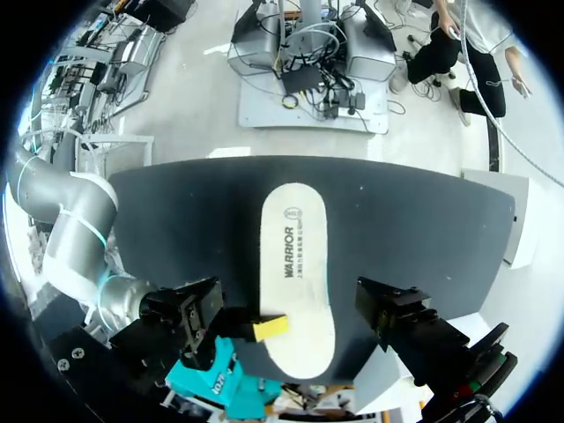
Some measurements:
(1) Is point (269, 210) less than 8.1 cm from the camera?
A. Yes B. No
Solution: B
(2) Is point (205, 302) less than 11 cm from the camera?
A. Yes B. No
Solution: A
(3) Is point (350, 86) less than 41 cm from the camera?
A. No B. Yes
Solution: A
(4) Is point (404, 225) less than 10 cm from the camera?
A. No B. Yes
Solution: A
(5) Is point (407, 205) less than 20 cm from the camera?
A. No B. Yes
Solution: A
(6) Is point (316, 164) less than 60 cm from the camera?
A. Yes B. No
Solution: A
